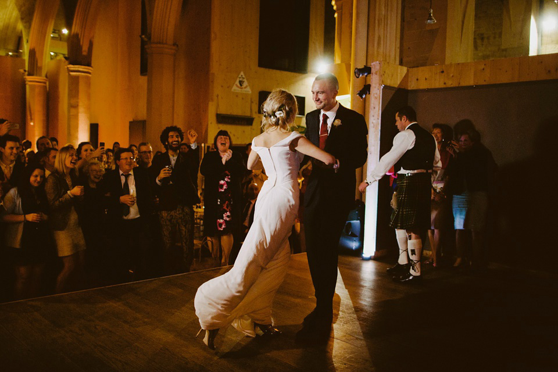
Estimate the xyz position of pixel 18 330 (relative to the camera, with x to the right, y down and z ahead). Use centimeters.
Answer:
(-185, 103, 337)

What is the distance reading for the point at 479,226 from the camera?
5.43 m

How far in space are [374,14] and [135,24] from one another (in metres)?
9.46

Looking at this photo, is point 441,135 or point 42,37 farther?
point 42,37

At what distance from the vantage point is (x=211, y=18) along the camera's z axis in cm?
1060

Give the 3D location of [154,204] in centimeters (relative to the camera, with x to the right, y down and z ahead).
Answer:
(-133, 20, 505)

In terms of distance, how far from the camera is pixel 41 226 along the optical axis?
4.20 m

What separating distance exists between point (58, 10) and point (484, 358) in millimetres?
20111

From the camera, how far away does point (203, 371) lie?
282 cm

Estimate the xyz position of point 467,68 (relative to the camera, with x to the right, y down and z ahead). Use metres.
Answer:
(2.28, -1.42, 5.72)

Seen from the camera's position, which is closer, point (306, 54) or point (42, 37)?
point (306, 54)

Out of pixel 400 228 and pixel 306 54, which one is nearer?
pixel 400 228

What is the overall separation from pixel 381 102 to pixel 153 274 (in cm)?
333

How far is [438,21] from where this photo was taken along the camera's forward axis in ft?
20.2

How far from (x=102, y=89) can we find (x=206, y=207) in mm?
13881

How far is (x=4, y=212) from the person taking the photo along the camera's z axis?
4.11m

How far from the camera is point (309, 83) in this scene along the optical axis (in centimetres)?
1340

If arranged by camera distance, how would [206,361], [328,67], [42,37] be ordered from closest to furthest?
[206,361]
[328,67]
[42,37]

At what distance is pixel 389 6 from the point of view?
6.25 meters

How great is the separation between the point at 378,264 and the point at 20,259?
12.4ft

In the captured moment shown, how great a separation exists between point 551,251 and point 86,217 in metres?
4.99

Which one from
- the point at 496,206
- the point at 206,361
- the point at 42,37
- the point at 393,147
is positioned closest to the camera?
the point at 206,361

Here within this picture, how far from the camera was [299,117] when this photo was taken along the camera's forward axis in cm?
1291
